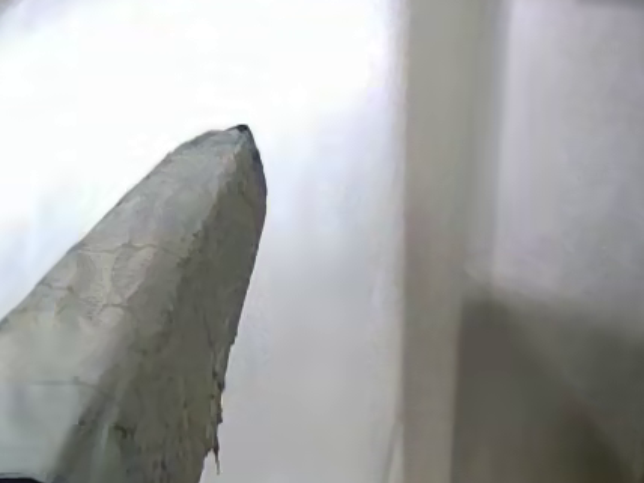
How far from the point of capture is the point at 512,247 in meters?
1.474

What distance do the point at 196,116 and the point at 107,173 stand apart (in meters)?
0.199

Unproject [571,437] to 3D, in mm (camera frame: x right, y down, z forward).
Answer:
(307, 244, 1195)

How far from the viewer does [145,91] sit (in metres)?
1.839

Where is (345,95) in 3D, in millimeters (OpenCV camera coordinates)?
(46, -265, 1816)

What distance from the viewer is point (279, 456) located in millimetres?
1204

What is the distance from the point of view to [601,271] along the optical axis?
1.422 m

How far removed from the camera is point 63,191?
5.322 feet

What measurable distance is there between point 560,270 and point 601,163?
29.3cm

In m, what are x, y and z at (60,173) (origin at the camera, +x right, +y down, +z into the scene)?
(-0.390, -0.107, 1.657)

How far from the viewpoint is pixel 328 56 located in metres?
1.921

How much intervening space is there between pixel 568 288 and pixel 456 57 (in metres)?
0.930

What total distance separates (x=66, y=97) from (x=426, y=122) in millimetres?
1368

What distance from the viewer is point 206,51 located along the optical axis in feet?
6.363

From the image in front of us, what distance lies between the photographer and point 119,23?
6.680 ft

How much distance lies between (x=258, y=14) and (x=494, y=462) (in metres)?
1.184

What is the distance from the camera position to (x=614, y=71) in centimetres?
187.4
